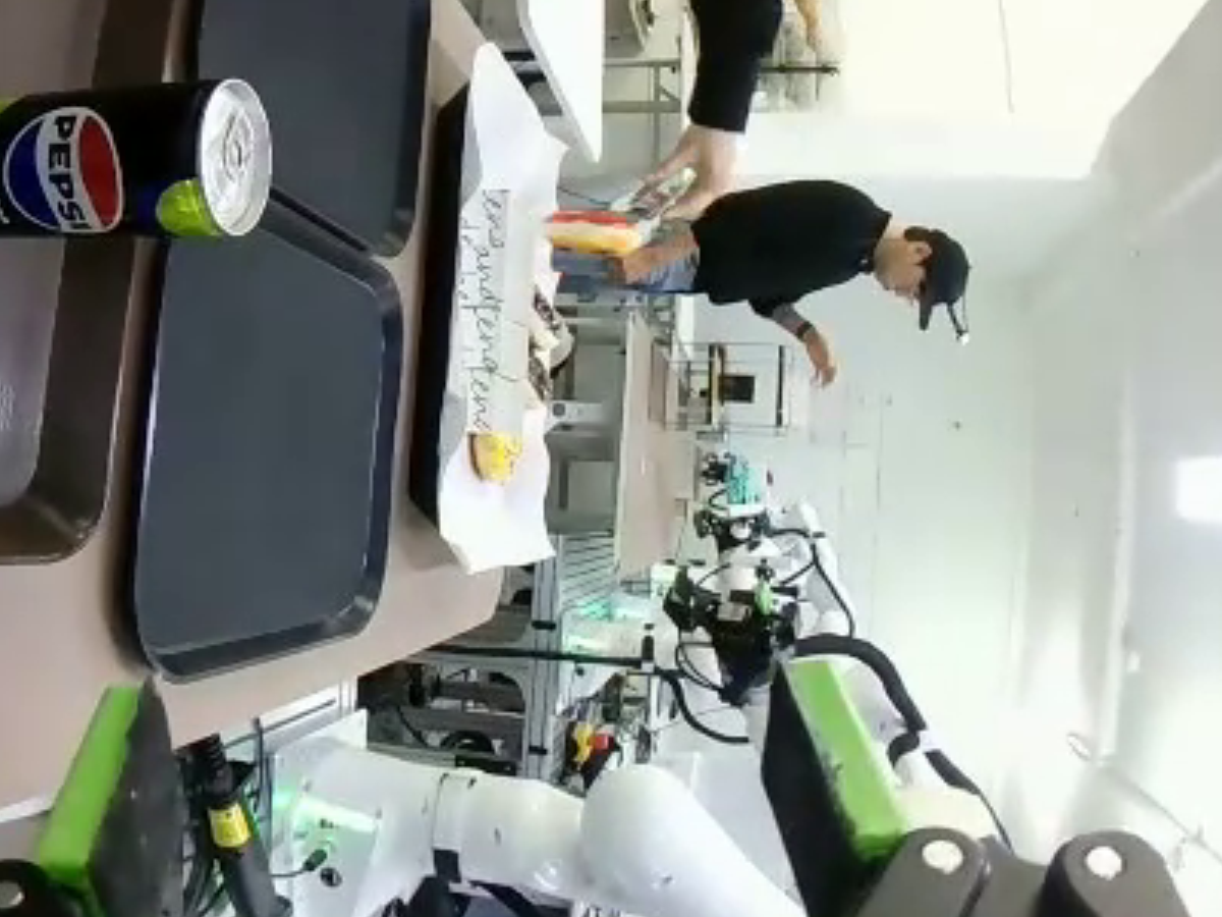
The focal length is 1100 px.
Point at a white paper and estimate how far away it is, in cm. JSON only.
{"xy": [493, 521], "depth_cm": 96.7}
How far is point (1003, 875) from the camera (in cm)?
9.2
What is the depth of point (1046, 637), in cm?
413.0
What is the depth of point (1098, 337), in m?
3.81
